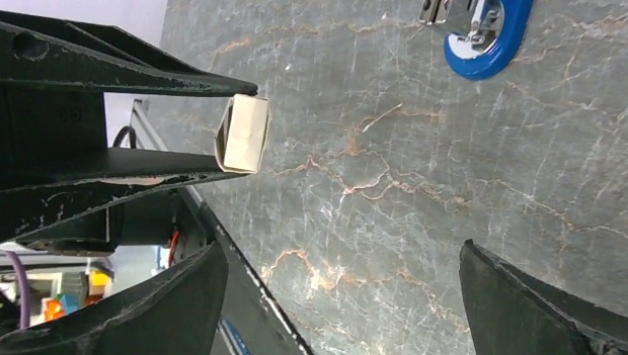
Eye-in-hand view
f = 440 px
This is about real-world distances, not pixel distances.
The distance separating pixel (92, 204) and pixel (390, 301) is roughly 150 millimeters.
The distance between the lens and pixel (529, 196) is 172 millimeters.
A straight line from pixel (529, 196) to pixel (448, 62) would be 80 millimeters long.
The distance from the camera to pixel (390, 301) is 231 millimeters.
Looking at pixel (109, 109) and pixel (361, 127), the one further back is pixel (109, 109).
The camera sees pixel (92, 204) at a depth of 173 millimeters.
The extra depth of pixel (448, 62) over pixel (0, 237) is 57 millimeters.
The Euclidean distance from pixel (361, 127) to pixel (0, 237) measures 180 millimeters.
